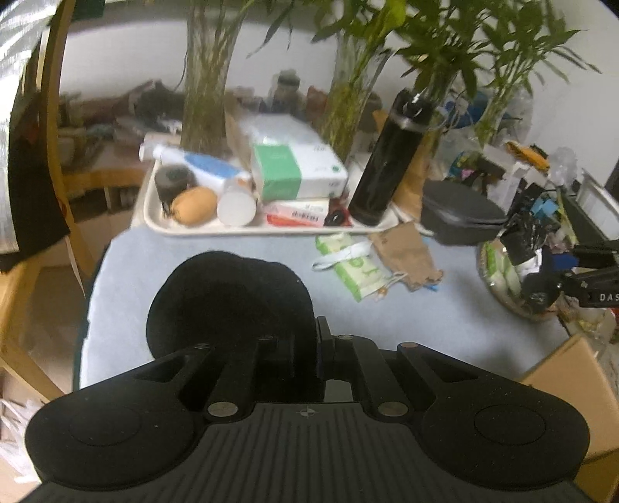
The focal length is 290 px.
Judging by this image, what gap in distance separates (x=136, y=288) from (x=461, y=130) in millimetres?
831

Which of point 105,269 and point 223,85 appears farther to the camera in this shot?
point 223,85

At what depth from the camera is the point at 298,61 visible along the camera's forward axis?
0.833m

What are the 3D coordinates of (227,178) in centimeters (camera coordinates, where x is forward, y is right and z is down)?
(40.9, -11.8, -11.8)

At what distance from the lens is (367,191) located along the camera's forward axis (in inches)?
18.04

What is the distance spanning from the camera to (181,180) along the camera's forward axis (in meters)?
0.380

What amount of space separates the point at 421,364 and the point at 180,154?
1.580 ft

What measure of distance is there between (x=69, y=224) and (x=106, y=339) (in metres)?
0.425

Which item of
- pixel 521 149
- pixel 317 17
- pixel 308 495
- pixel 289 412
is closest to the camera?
pixel 308 495

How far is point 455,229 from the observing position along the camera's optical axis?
1.535 feet

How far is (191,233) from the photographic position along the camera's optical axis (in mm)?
363

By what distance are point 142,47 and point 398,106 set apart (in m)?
0.870

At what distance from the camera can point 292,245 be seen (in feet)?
1.341

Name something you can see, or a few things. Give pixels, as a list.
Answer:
- worktop [231, 247]

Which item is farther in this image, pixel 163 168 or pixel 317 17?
pixel 317 17

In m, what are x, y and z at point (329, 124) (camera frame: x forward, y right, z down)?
(0.500, 0.043, -0.251)

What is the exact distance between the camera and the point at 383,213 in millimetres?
492

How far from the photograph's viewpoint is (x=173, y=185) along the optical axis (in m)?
0.371
